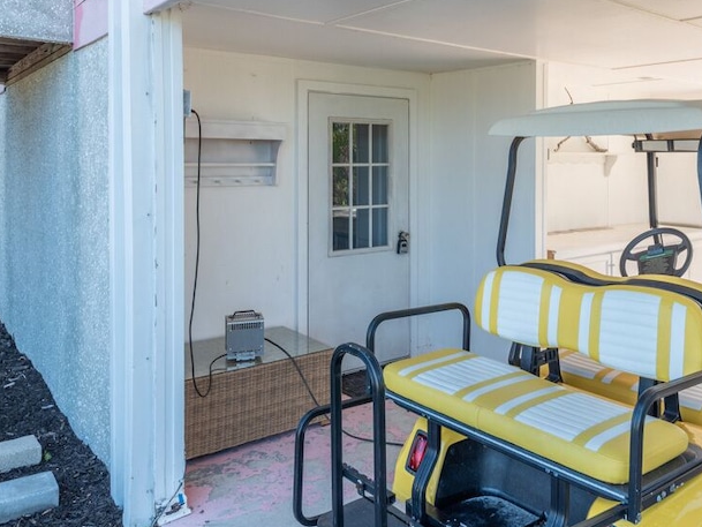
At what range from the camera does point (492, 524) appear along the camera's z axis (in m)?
2.29

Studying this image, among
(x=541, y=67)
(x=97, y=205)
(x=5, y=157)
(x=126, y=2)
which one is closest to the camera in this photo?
(x=126, y=2)

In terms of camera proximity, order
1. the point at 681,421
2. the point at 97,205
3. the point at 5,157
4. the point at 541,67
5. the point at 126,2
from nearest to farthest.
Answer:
the point at 681,421 → the point at 126,2 → the point at 97,205 → the point at 541,67 → the point at 5,157

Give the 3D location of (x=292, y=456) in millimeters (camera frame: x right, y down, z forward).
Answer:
(-300, 1022, 3716)

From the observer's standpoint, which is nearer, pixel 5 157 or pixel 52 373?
pixel 52 373

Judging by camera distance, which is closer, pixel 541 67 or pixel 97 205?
pixel 97 205

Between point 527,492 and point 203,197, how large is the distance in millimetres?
2738

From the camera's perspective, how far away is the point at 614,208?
20.4 feet

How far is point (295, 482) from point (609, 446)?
1.03 meters

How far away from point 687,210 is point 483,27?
4.20m

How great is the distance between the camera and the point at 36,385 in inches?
196

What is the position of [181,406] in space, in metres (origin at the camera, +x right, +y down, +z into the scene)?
(-0.73, 0.62, 3.11)

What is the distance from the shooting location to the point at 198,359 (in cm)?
397

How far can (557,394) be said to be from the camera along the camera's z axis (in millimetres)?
2167

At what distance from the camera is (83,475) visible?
3521 millimetres

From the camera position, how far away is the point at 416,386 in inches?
90.3

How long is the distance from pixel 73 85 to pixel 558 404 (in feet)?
10.0

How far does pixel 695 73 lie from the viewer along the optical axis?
470 centimetres

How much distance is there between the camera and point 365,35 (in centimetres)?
357

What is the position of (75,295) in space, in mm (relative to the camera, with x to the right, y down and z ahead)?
(-1486, 169, 3911)

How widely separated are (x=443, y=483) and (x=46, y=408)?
3.07 m

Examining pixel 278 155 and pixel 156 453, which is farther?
pixel 278 155

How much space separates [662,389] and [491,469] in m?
0.96
